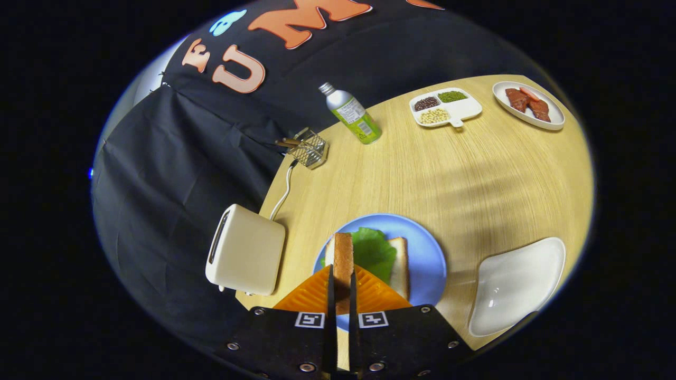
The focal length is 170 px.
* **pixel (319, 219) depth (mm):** 386
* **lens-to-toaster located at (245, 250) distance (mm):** 308
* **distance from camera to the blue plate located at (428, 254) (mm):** 184
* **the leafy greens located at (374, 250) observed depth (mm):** 216
